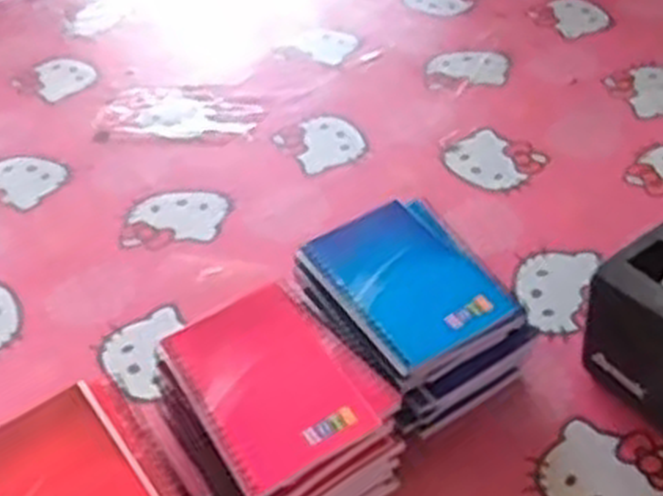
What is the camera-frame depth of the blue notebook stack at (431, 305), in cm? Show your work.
Opposite edges: (344, 223), (479, 404)
True span parallel to the image plane ≈ 14.8 cm
Span in the image = √((479 − 344)² + (404 − 223)²) = 226 px
Focal length ≈ 980 px
Depth = focal length × true span ÷ span in the image = 980 × 14.8 ÷ 226 = 64.2 cm
